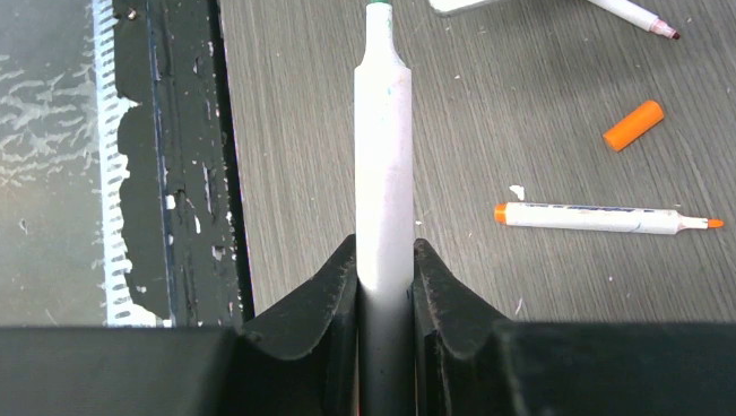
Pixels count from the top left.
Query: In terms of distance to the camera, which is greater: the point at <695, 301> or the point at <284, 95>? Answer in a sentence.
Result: I'd go with the point at <284, 95>.
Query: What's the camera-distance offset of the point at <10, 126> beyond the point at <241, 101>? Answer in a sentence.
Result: The point at <10, 126> is 4.2 in farther back.
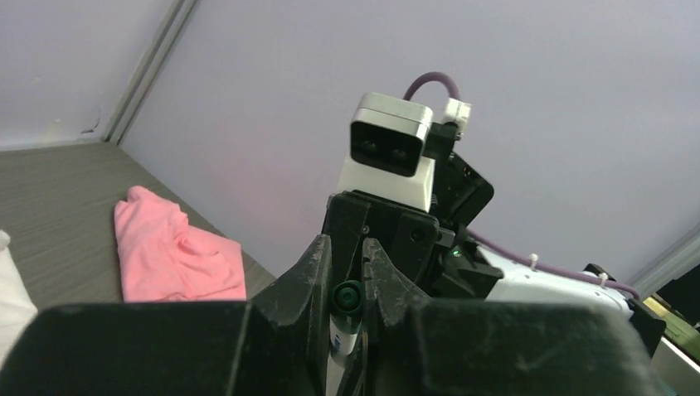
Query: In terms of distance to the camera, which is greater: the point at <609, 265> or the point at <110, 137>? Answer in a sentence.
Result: I'd go with the point at <110, 137>.
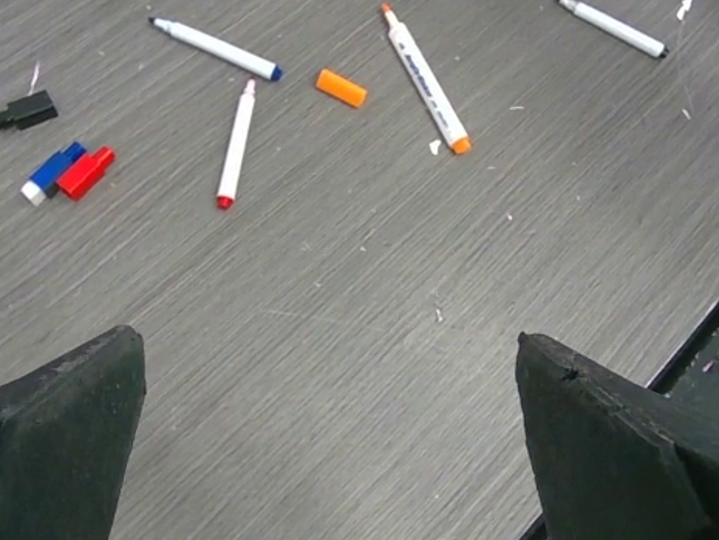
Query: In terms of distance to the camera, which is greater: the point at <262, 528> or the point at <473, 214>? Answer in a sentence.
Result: I'd go with the point at <473, 214>.
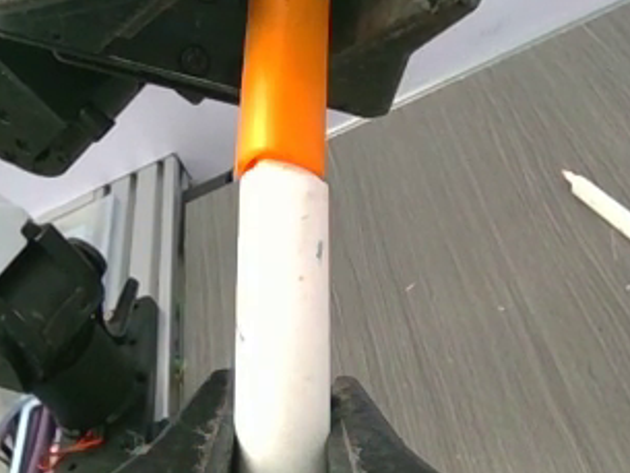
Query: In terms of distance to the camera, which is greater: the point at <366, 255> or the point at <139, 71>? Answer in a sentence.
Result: I'd go with the point at <366, 255>.
